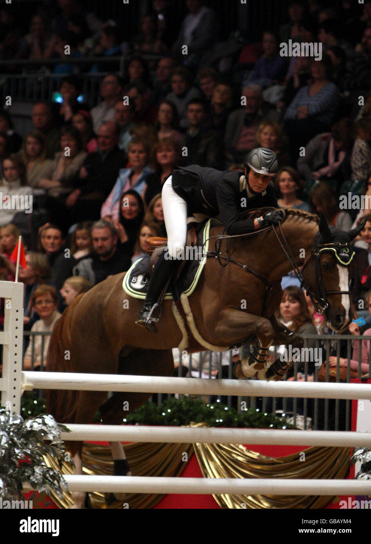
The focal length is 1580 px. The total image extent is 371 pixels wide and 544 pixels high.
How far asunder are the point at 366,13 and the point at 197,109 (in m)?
2.28

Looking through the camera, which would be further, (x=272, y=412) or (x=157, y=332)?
(x=272, y=412)

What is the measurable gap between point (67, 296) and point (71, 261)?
5.75 ft

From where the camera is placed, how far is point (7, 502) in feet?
24.8

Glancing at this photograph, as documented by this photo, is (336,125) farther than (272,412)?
Yes

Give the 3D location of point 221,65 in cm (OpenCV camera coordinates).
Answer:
(48, -274, 2095)

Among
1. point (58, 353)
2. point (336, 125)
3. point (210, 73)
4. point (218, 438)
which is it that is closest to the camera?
point (218, 438)

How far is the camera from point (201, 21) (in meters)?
21.7

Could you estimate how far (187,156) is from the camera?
18.1m

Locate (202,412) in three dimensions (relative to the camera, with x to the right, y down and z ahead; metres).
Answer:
(0.13, 1.11, 12.49)

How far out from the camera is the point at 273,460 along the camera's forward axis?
12.2 metres

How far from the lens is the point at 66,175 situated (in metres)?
20.6

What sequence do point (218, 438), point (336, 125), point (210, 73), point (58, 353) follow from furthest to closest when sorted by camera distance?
point (210, 73) > point (336, 125) > point (58, 353) > point (218, 438)

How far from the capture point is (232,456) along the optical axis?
1221cm

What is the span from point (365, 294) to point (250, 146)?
4.56m

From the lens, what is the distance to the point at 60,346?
11969 mm

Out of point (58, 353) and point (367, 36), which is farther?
point (367, 36)

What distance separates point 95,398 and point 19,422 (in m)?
3.54

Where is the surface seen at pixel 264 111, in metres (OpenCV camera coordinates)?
(0.93, -1.88, 18.48)

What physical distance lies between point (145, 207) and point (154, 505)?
618 cm

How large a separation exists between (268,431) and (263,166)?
1662 mm

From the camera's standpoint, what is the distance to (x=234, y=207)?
10.1 m

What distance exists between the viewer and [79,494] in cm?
1080
